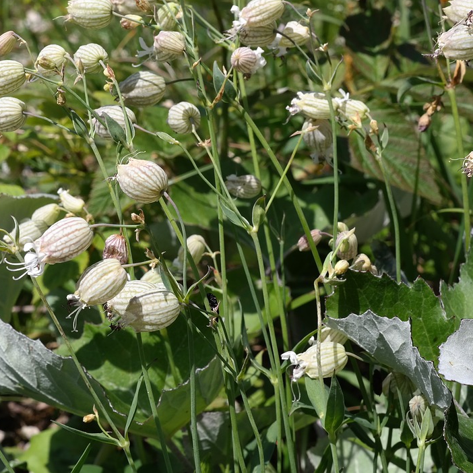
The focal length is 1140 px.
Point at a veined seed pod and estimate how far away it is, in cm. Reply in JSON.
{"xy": [311, 363], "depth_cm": 31.9}
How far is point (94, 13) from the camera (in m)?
0.350
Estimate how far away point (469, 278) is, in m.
0.356
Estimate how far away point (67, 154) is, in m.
0.563
